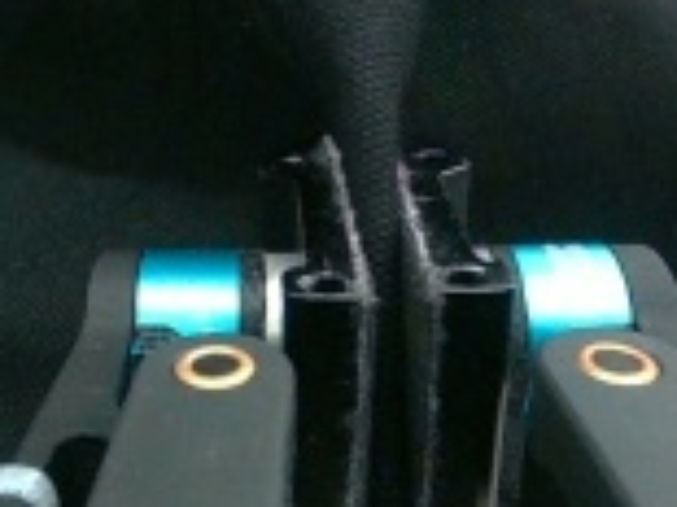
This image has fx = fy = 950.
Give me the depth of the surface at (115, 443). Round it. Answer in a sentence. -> It's about 6 centimeters away.
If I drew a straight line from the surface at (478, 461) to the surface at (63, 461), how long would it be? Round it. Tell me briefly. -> 4 centimeters or so.
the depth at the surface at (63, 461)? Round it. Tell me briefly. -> About 7 centimeters from the camera.
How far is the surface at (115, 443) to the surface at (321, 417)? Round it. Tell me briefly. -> Around 3 centimeters, point to point.
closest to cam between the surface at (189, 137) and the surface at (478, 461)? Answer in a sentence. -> The surface at (478, 461) is closer to the camera.
